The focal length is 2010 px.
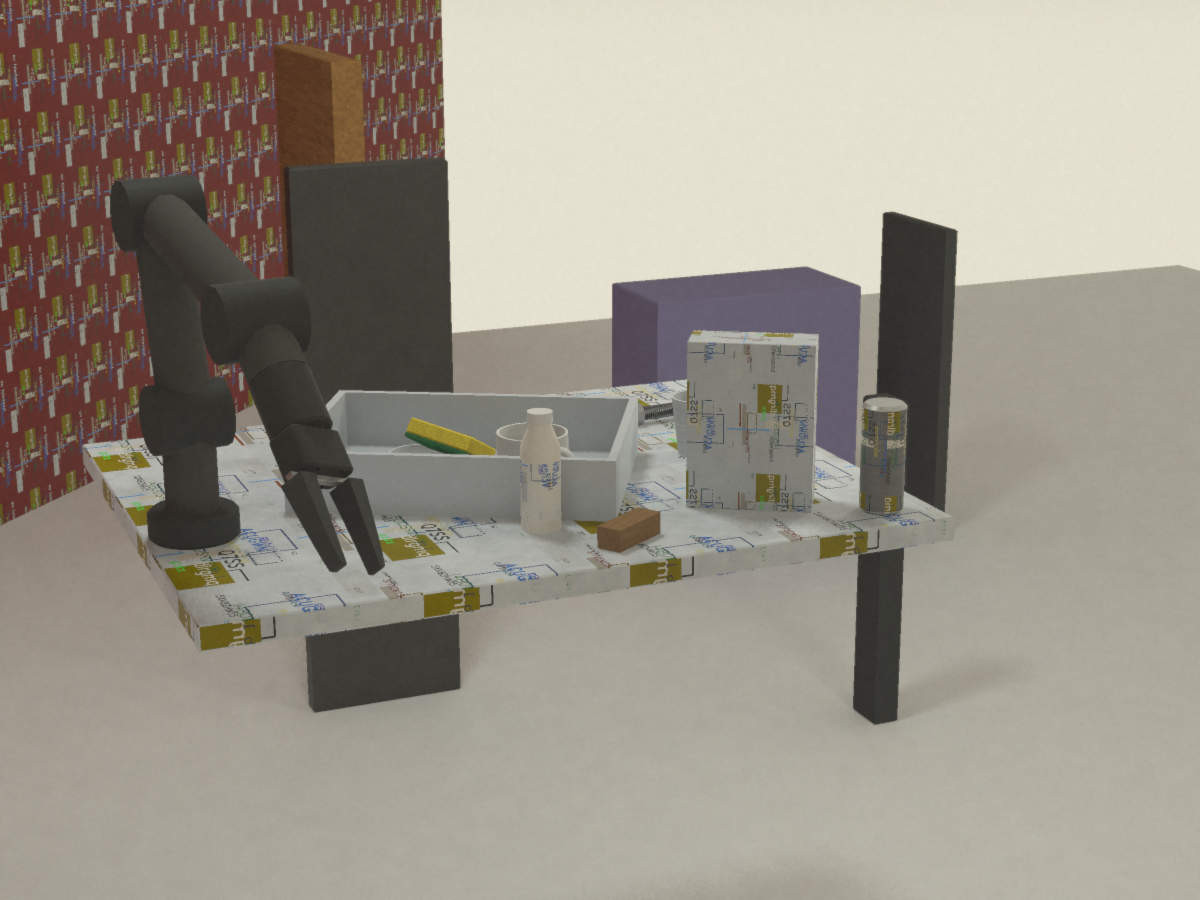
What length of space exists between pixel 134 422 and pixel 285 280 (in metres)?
3.693

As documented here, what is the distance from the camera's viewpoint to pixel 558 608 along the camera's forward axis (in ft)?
14.693

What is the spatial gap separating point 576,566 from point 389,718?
1758mm

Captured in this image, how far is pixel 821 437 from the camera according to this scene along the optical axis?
478.5 centimetres

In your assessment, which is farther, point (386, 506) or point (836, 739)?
point (836, 739)

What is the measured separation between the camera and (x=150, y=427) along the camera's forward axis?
2277 mm

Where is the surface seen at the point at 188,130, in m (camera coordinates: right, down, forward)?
(-1.167, -0.906, 5.705)

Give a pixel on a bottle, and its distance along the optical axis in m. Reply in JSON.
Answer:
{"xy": [540, 474], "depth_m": 2.319}

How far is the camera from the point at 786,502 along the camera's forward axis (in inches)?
95.01

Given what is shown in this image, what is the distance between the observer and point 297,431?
1.939 m

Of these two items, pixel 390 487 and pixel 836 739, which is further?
pixel 836 739

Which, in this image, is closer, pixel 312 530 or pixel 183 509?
pixel 312 530

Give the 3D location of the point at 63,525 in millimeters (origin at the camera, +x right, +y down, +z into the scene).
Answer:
(-1350, 190, 5061)

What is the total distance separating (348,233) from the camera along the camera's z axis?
370.4cm

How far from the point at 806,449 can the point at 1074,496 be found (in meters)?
3.043

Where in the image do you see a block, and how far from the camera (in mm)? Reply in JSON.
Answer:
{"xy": [628, 530], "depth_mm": 2280}

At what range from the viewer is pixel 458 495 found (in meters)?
2.393

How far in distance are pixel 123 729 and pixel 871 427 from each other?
6.589ft

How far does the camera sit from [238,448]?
269.1cm
